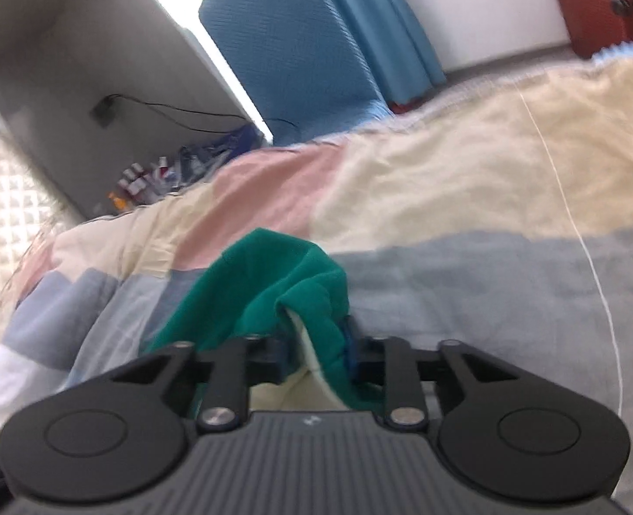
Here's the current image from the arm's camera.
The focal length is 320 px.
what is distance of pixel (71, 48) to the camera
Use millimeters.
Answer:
787mm.
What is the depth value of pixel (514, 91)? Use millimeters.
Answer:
237mm.
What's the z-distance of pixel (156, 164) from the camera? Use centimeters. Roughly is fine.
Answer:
112cm.
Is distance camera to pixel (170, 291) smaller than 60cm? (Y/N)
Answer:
Y.
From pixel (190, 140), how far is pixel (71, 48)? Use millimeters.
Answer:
685mm.
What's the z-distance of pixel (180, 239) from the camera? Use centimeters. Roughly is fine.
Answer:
41cm.
